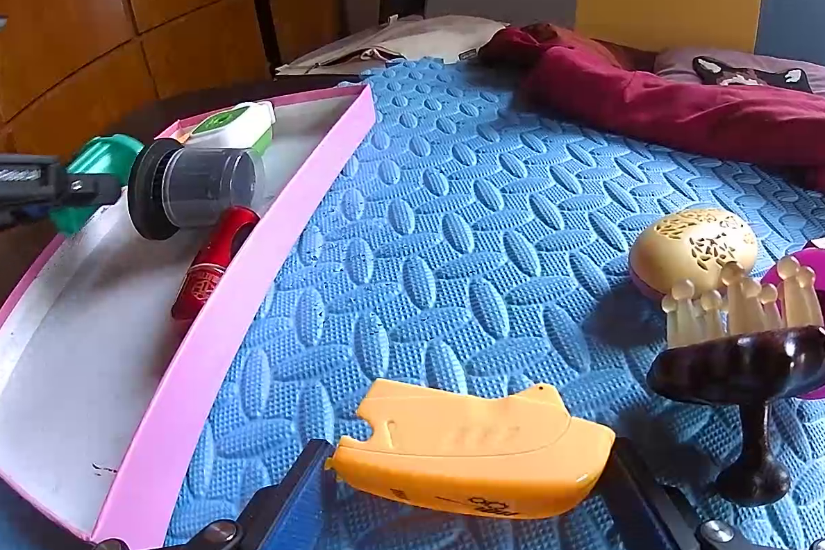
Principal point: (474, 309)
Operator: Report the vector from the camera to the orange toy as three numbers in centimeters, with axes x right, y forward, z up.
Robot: (1.1, 9.7, -3.0)
